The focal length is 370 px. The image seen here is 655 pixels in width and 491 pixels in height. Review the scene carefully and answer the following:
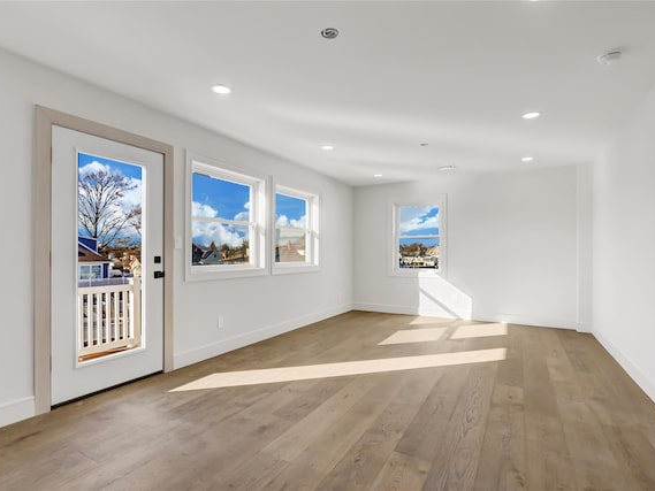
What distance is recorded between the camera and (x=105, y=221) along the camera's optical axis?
3072 mm

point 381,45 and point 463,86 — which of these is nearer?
point 381,45

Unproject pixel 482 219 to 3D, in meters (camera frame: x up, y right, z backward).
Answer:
(0.43, 2.55, -6.02)

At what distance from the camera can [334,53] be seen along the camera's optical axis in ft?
7.85

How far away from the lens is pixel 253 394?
118 inches

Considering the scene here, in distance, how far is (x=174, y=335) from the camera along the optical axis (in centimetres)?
362

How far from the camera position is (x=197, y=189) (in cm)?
410

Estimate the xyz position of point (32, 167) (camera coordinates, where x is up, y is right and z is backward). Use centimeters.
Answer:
(54, -203, -262)

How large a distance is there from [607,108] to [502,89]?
1.16 m

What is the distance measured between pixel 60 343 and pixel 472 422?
2976 mm

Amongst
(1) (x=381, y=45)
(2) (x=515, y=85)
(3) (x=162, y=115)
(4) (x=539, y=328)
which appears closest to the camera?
(1) (x=381, y=45)

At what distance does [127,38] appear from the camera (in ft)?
7.49

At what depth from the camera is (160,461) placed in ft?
6.76

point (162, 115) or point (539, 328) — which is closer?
point (162, 115)

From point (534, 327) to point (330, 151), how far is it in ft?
13.1

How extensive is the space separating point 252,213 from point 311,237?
1.50 meters

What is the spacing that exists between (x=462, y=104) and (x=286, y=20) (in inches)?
68.8

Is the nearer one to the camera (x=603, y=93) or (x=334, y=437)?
(x=334, y=437)

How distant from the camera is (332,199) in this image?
649cm

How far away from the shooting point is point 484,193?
6.01m

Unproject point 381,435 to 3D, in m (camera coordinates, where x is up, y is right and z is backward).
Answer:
(-1.20, 0.34, -2.33)

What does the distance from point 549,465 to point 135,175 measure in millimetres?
3660

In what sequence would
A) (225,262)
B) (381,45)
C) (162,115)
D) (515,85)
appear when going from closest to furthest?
1. (381,45)
2. (515,85)
3. (162,115)
4. (225,262)
